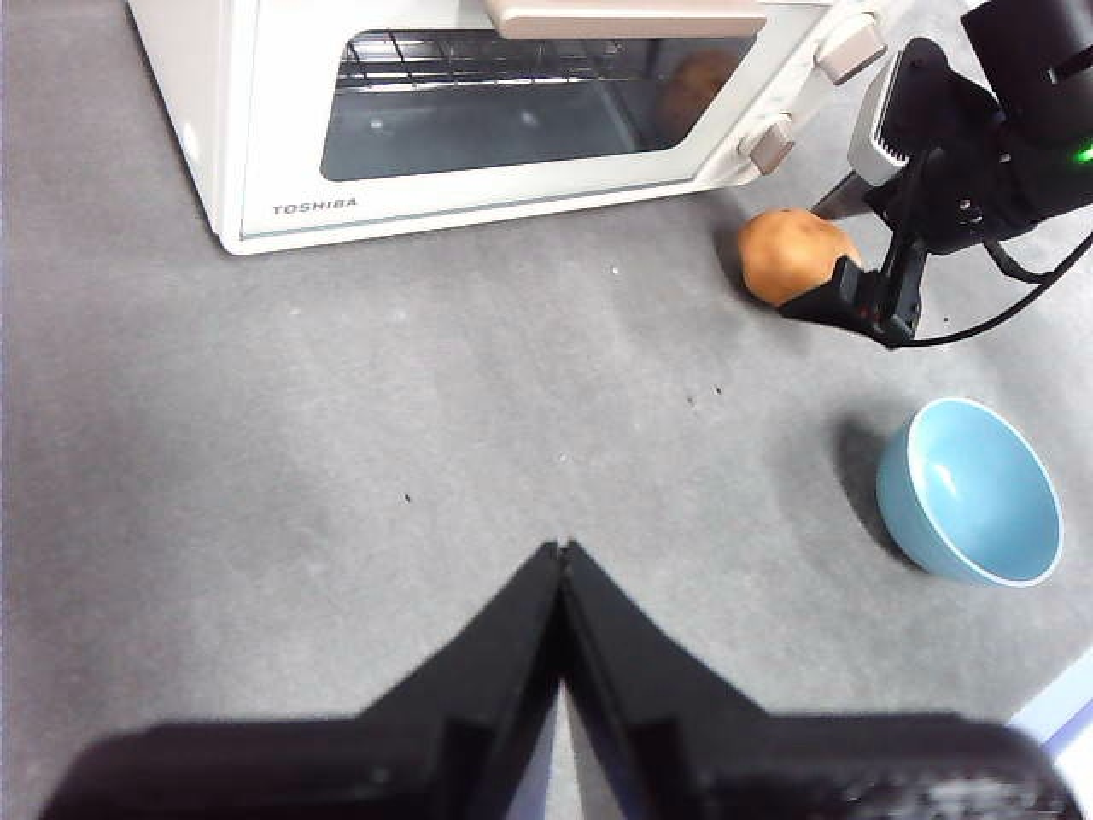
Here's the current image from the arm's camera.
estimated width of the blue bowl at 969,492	11.6 centimetres
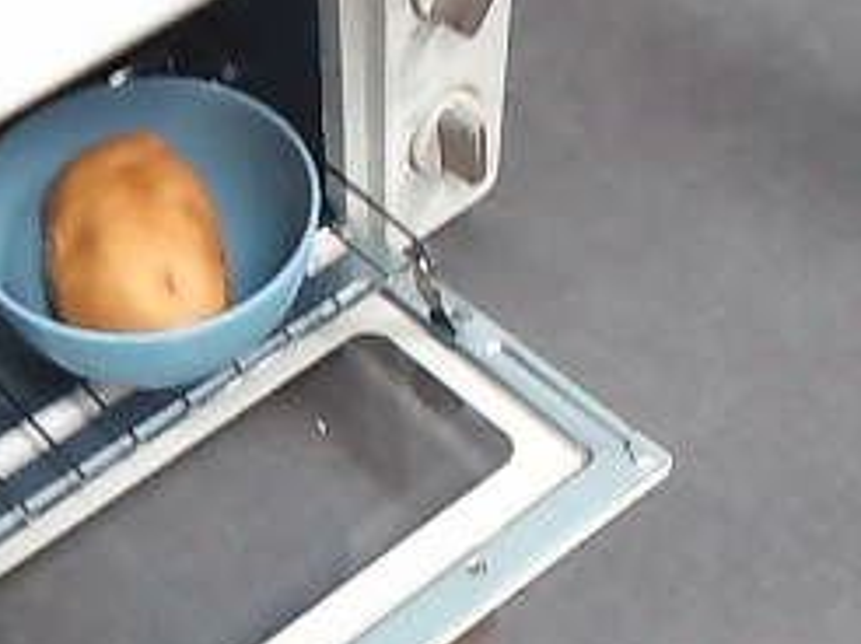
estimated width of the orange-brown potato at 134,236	6.3 centimetres
